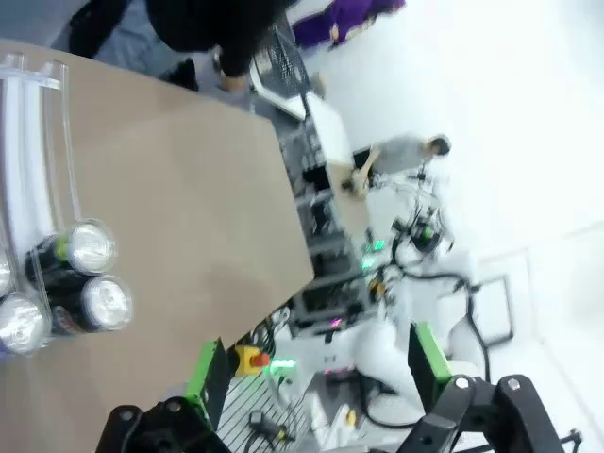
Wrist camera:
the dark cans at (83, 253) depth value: 0.28 metres
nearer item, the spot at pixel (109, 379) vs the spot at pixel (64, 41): the spot at pixel (109, 379)
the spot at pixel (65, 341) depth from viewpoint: 0.36 metres
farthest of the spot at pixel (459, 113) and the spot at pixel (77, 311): the spot at pixel (459, 113)
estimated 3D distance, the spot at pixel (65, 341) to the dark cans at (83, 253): 0.18 metres
